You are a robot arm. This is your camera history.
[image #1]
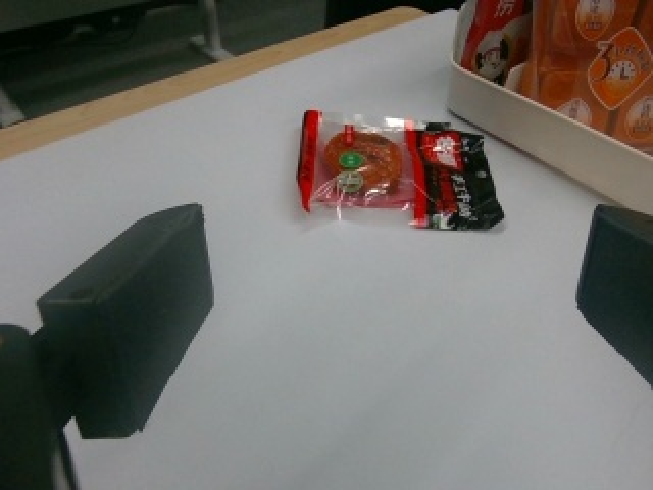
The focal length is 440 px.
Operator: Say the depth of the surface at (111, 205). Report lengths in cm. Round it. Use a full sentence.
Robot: The surface at (111, 205) is at a depth of 32 cm.
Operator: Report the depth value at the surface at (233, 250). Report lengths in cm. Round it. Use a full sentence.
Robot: Relative to the camera, the surface at (233, 250) sits at a depth of 30 cm.
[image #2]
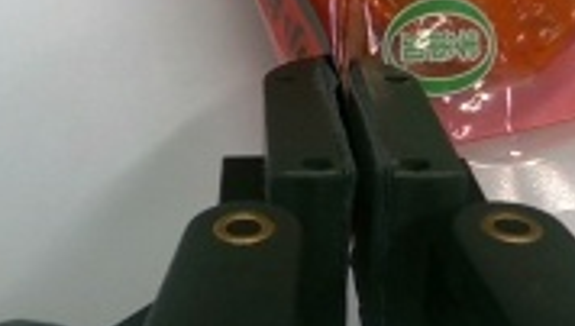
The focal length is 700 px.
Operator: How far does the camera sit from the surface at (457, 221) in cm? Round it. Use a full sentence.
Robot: Seen from the camera, the surface at (457, 221) lies at a depth of 8 cm.
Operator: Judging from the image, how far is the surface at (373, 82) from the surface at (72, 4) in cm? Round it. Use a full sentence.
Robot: Going straight from the surface at (373, 82) to the surface at (72, 4) covers 7 cm.
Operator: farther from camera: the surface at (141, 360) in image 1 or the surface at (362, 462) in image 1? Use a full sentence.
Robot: Comparing the surface at (362, 462) in image 1 and the surface at (141, 360) in image 1, the more distant object is the surface at (362, 462) in image 1.
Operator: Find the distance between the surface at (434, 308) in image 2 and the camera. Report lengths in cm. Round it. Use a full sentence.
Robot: Looking through the camera, the surface at (434, 308) in image 2 is about 8 cm away.
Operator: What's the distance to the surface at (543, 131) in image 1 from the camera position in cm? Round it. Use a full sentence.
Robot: The depth of the surface at (543, 131) in image 1 is 34 cm.
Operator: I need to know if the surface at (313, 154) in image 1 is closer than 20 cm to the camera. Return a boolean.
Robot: False
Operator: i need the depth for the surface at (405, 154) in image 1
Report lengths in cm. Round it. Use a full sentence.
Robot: From the lens, the surface at (405, 154) in image 1 is about 34 cm away.
